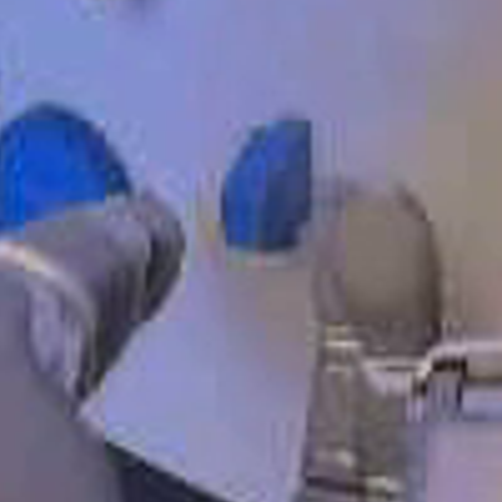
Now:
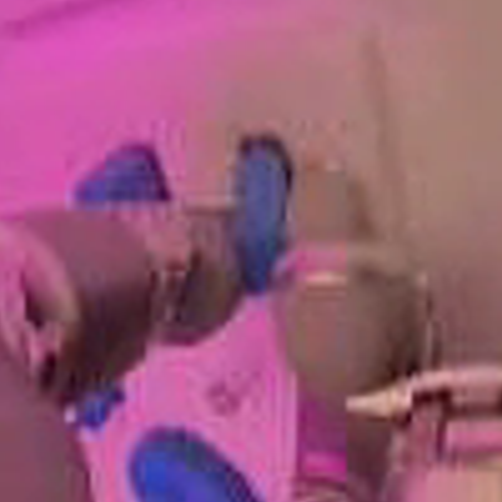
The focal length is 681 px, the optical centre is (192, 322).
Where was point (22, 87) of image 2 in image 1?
out of view
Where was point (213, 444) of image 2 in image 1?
[78, 115]
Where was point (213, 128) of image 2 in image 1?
out of view
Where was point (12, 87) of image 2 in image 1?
out of view
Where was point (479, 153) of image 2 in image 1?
out of view
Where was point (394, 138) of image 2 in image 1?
out of view
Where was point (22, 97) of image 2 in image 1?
out of view
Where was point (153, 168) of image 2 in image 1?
out of view
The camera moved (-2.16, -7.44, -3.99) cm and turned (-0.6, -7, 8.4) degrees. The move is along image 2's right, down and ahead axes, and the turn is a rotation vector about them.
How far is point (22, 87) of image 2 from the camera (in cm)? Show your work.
Match in image 1: out of view, so can't triangulate
Estimated depth ~ 18.2 cm
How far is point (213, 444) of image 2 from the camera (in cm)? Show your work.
Match in image 1: (78, 115)
Lens distortion: too large to triangulate
Estimated depth ~ 21.9 cm
